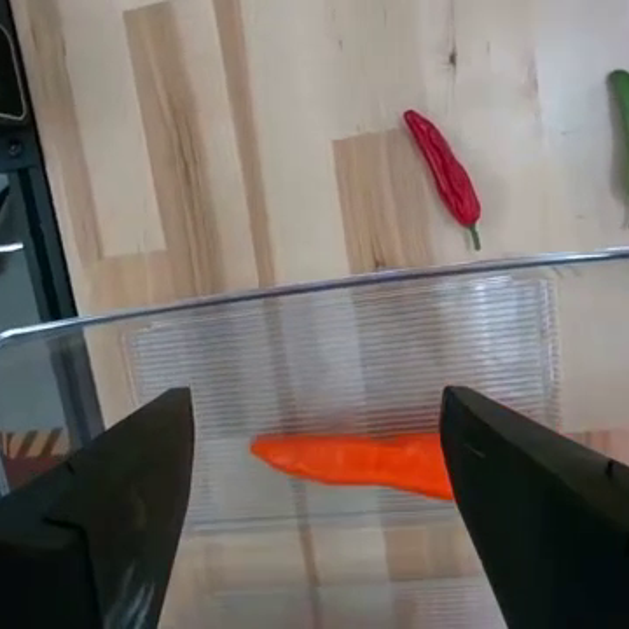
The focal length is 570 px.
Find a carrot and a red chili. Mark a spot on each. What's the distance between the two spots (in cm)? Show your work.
Carrot: at (338, 460), depth ≈ 28.0 cm
Red chili: at (451, 175), depth ≈ 24.5 cm
Offset across the image ≈ 13.9 cm
Depth offset = 28.0 − 24.5 = 3.5 cm
Distance = √(offset across the image² + depth offset²) = √(13.9² + 3.5²) = 14.3 cm
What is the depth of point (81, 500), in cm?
6.4
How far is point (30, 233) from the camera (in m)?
0.286
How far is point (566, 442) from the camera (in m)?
0.081
